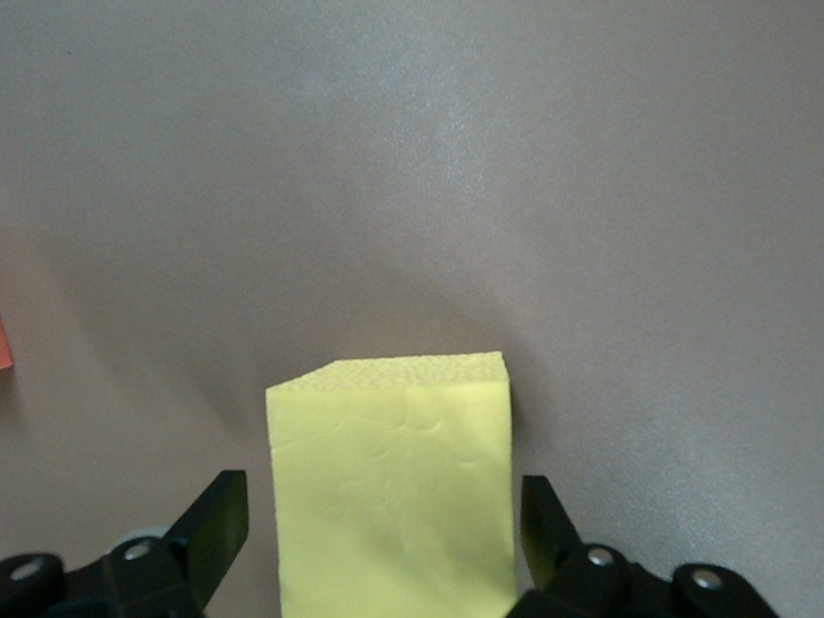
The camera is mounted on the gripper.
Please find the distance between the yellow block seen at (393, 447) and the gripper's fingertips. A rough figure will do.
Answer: around 0.05 metres
